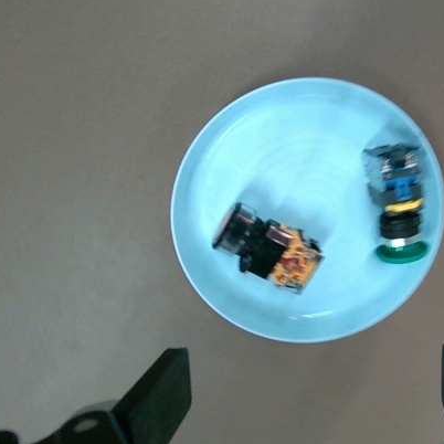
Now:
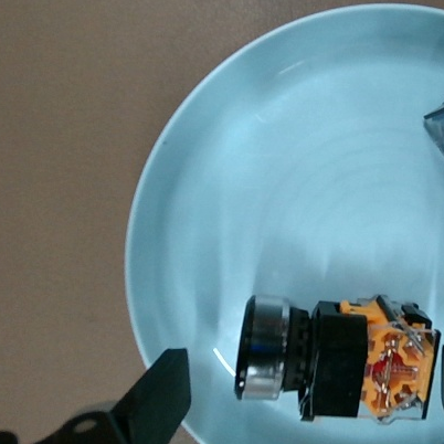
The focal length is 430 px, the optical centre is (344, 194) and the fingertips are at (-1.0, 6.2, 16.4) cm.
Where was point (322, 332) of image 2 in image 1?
[267, 233]
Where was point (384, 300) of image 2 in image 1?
[302, 232]
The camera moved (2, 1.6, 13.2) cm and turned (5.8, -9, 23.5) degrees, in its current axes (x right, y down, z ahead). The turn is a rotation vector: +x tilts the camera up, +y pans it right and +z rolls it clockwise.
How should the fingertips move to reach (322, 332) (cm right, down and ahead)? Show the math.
In image 1: (267, 233)
Lens distortion: small
Corrected for the turn = (267, 233) rotated by (-5.8, 9, -23.5) degrees = (364, 290)
Disparity in x = 364 − 322 = 42 px
Pixels from centre = 364 − 344 = 20 px
Depth = (focal length × move right − pixels from centre × move ahead) ÷ disparity = (430 × 2 − 20 × 13.2) ÷ 42 = (860 − 264) ÷ 42 = 596 ÷ 42 = 14.2 cm
Right of the camera = (x − centre x) × depth ÷ focal length = (322 − 344) × 14.2 ÷ 430 = -0.7 cm
Down from the camera = (y − centre y) × depth ÷ focal length = (332 − 194) × 14.2 ÷ 430 = 4.6 cm
Offset = (right, down, depth) − fingertips = (-0.7, 4.6, 14.2) − (-1.0, 6.2, 16.4) = (0.3, -1.6, -2.2) cm
Would the fingertips close on that exact spot? no
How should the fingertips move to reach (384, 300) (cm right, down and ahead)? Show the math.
In image 1: (302, 232)
Lens distortion: small
Corrected for the turn = (302, 232) rotated by (-5.8, 9, -23.5) degrees = (396, 275)
Disparity in y = 275 − 300 = -25 px
Pixels from centre = 275 − 194 = 81 px
Depth = (focal length × move down − pixels from centre × move ahead) ÷ disparity = (430 × 1.6 − 81 × 13.2) ÷ (-25) = (688 − 1069.2) ÷ (-25) = -381.2 ÷ (-25) = 15.2 cm
Right of the camera = (x − centre x) × depth ÷ focal length = (384 − 344) × 15.2 ÷ 430 = 1.4 cm
Down from the camera = (y − centre y) × depth ÷ focal length = (300 − 194) × 15.2 ÷ 430 = 3.7 cm
Offset = (right, down, depth) − fingertips = (1.4, 3.7, 15.2) − (-1.0, 6.2, 16.4) = (2.4, -2.5, -1.2) cm
Would the fingertips close on that exact spot? no
